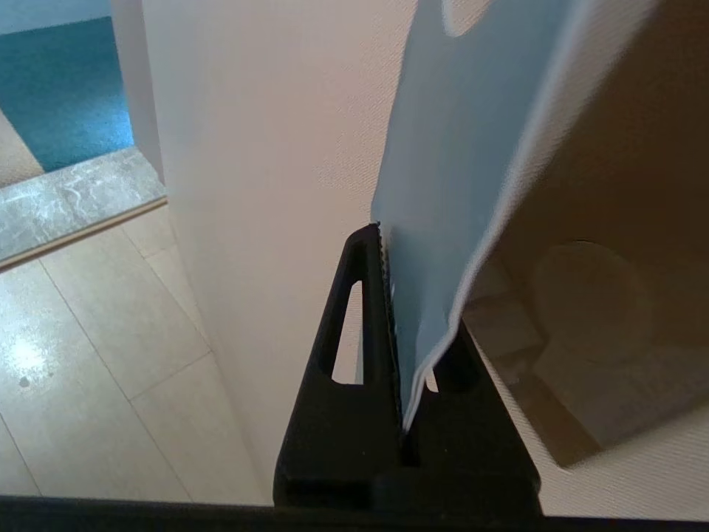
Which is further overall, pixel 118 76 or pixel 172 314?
pixel 118 76

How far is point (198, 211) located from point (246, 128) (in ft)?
1.262

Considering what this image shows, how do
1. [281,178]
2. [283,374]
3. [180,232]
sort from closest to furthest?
[281,178], [283,374], [180,232]

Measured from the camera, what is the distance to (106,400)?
37.50 inches

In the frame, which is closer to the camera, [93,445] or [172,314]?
[93,445]

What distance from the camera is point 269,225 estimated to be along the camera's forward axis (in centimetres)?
45.8

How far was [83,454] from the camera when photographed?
0.887 metres

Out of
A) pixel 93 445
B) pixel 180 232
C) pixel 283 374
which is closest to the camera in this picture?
pixel 283 374

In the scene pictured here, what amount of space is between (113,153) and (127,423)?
79.0 cm

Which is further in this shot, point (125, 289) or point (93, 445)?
point (125, 289)

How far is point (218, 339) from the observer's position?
960mm

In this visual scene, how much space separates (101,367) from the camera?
3.250ft

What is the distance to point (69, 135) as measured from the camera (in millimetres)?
1365

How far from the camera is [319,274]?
0.383m

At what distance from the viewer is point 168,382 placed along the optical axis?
3.286ft

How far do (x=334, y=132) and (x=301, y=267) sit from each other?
0.476 feet

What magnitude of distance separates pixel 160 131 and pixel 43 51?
966 mm

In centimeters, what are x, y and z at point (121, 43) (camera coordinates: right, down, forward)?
(-53.9, -51.4, 107.8)

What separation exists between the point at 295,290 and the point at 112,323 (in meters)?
0.790

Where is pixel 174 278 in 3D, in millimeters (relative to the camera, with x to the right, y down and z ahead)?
(-443, 30, 1154)

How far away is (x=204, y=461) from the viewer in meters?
0.925

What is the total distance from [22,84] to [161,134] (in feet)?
2.672

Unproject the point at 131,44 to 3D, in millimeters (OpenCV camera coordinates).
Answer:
(-480, -475, 1005)
